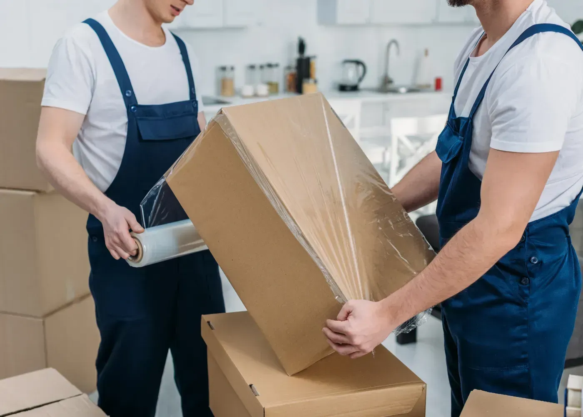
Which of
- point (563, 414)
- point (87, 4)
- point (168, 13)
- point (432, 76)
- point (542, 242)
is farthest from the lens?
point (432, 76)

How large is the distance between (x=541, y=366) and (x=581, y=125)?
429 millimetres

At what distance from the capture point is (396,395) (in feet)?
3.39

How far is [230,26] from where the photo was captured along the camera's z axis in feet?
13.6

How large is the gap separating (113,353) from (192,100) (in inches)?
27.1

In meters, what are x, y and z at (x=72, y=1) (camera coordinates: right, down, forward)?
(-1.30, -1.23, 3.58)

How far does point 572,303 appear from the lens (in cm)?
112

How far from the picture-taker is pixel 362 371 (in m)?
1.10

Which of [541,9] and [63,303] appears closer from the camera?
[541,9]

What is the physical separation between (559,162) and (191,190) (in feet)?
2.12

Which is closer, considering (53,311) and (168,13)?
(168,13)

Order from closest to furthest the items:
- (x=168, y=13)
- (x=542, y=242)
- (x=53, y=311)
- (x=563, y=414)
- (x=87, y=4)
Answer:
(x=563, y=414)
(x=542, y=242)
(x=168, y=13)
(x=53, y=311)
(x=87, y=4)

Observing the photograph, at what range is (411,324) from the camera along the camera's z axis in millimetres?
1109

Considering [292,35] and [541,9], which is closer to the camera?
[541,9]

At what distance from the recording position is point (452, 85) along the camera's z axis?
5.37 metres

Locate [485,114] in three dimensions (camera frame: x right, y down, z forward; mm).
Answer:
(329, -158, 1022)

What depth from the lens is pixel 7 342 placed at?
2020 mm

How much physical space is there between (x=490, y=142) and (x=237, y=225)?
0.44m

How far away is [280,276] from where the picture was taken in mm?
1027

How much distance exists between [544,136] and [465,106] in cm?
23

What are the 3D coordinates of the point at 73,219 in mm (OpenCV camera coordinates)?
(-733, 39, 2035)

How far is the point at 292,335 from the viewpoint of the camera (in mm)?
1051

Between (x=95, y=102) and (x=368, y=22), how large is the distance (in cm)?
355
